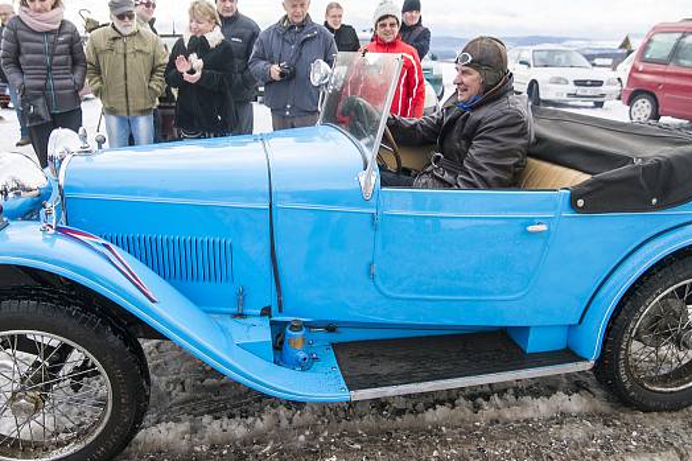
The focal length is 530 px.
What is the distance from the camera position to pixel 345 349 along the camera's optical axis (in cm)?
265

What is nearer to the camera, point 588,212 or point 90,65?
point 588,212

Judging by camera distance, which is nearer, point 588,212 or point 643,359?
point 588,212

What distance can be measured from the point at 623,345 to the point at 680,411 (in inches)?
21.2

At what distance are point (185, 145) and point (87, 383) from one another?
1215mm

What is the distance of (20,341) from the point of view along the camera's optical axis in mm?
2223

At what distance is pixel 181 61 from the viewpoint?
4479 millimetres

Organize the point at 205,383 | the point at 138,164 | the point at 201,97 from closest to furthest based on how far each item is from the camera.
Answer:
1. the point at 138,164
2. the point at 205,383
3. the point at 201,97

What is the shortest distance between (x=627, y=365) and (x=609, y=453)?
0.44 meters

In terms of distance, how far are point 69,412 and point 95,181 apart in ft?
3.74

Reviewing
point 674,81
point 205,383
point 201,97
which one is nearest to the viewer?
point 205,383

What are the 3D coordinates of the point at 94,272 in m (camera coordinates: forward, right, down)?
(1.95, -0.96, 0.16)

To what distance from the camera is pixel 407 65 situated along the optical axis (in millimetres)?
4431

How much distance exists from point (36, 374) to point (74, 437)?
1.02 feet

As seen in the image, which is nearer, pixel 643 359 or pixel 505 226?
pixel 505 226

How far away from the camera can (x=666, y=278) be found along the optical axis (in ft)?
8.85

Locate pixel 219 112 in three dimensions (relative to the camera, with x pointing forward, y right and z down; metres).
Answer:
(4.81, -1.19, -1.11)

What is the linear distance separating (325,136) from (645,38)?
10075 millimetres

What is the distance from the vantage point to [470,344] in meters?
2.79

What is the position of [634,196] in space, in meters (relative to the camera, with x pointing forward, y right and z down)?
(2.51, 1.28, -0.16)

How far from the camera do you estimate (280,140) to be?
2.68 meters

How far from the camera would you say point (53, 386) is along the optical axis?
89.1 inches

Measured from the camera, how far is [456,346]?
276 cm
